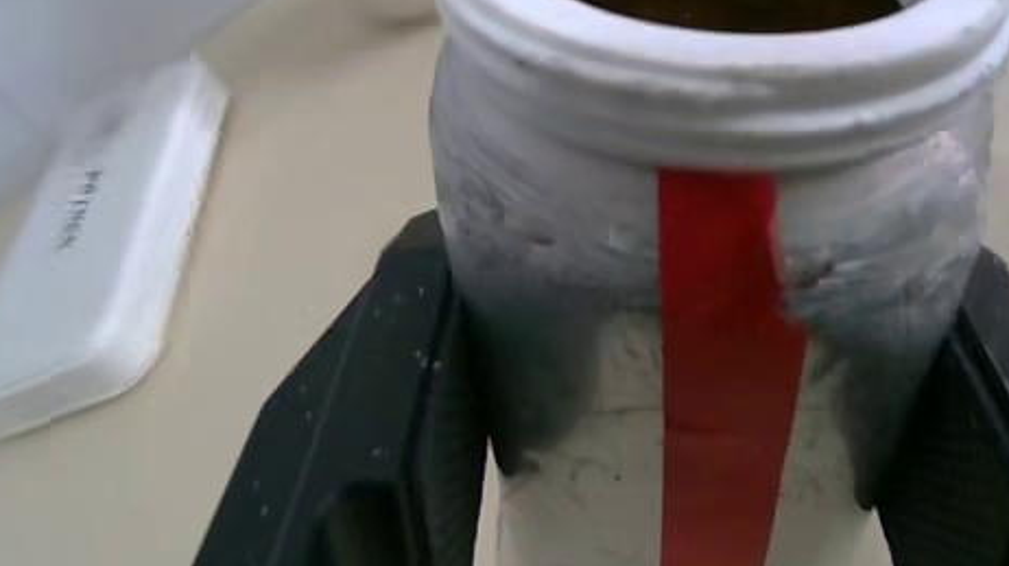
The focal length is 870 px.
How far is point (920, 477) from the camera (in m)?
0.074
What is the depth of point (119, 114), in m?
0.477
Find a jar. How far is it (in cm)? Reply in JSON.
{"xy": [713, 232], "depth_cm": 5.7}
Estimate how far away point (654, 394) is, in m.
0.063
